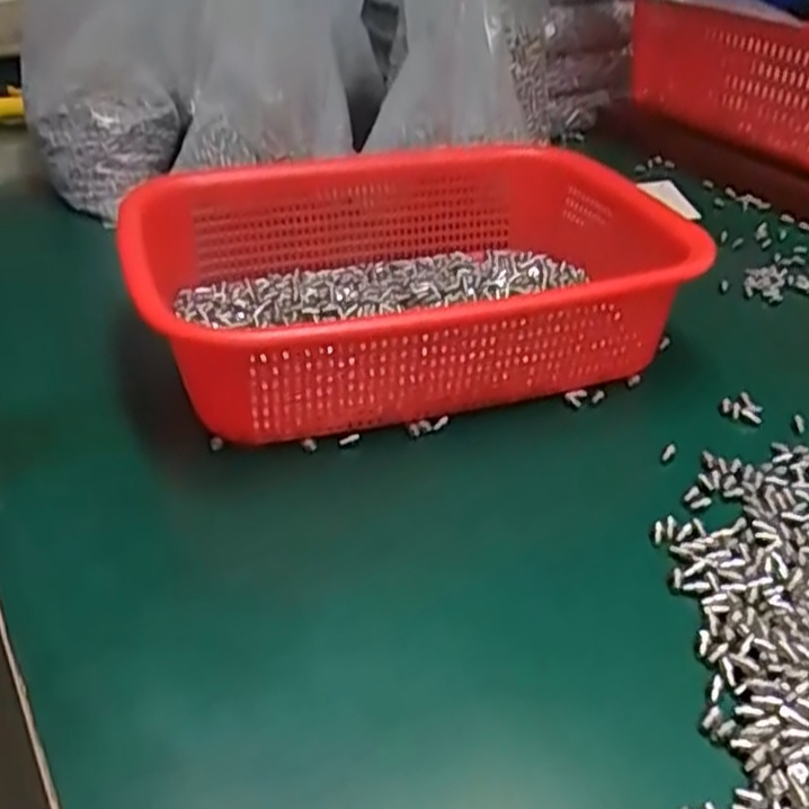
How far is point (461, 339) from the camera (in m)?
0.433
